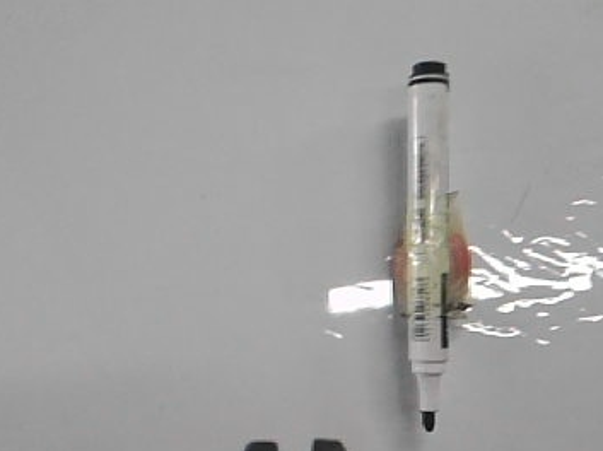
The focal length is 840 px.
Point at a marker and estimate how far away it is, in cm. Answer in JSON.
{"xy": [426, 93], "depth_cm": 31.4}
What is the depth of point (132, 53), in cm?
34.2
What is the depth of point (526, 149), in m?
0.34
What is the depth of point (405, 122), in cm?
34.1
